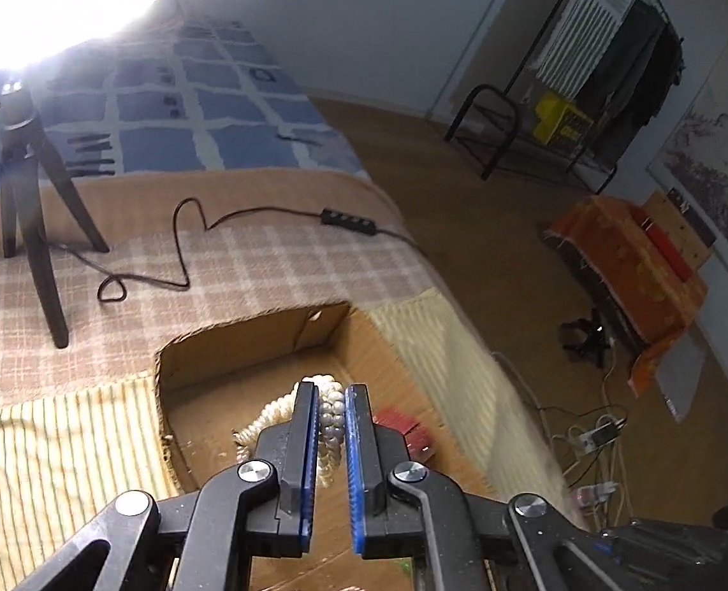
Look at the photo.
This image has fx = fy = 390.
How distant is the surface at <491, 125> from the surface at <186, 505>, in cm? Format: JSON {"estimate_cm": 252.0}
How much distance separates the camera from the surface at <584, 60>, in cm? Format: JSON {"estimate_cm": 149.7}
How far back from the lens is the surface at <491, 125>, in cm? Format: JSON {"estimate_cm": 218.3}
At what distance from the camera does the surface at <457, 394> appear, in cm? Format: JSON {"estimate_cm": 37.6}
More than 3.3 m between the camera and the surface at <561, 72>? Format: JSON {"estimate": false}
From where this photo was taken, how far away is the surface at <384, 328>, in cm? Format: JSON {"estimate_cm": 39.2}
